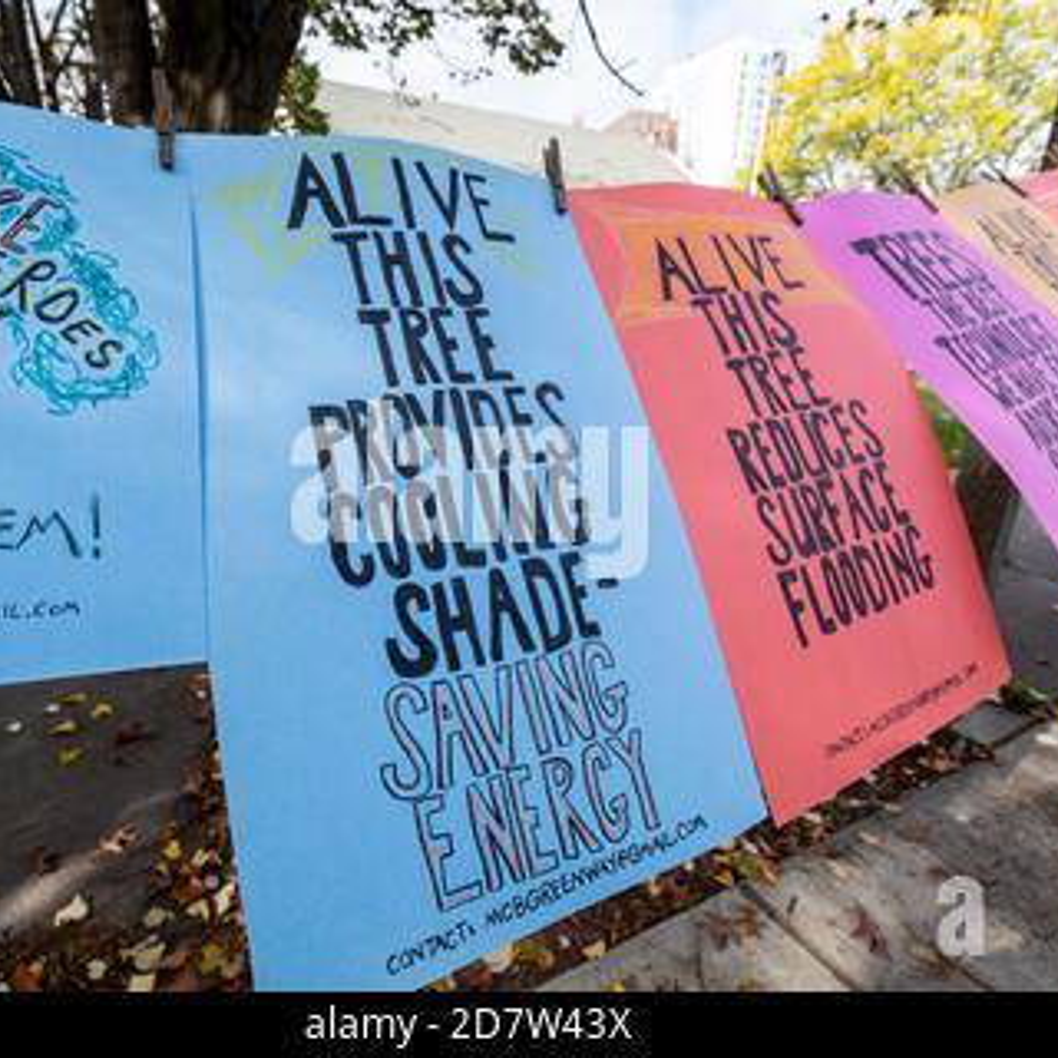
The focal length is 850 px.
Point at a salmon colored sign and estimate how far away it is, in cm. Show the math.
Pixel: (798, 484)
Opposite edges: (672, 186), (904, 748)
Size in the image = √((904 - 672)² + (748 - 186)²) = 608 px
Actual size ≈ 66.5 cm
Depth = focal length × actual size / size in the image = 850 × 66.5 / 608 = 93.0 cm
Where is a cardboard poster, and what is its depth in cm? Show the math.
Pixel: (434, 567)
Opposite edges: (362, 143), (500, 943)
Size in the image = √((500 - 362)² + (943 - 143)²) = 812 px
Actual size ≈ 68.5 cm
Depth = focal length × actual size / size in the image = 850 × 68.5 / 812 = 71.7 cm
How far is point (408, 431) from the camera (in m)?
0.73
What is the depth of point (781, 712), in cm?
83.0
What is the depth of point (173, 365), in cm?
66.5
